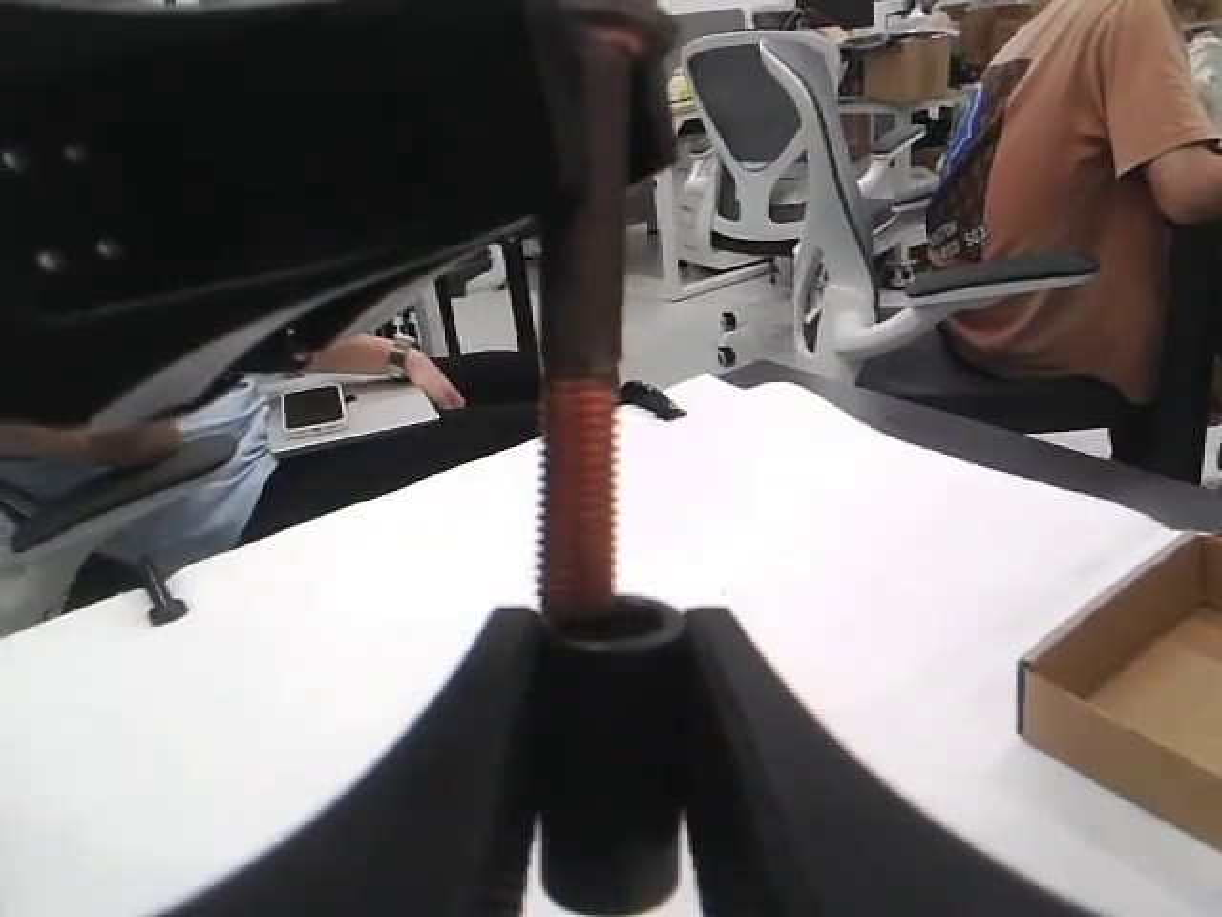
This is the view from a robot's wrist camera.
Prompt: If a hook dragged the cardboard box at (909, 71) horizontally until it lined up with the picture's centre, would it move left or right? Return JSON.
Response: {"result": "left"}

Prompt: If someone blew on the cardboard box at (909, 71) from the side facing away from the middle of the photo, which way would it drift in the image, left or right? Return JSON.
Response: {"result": "left"}

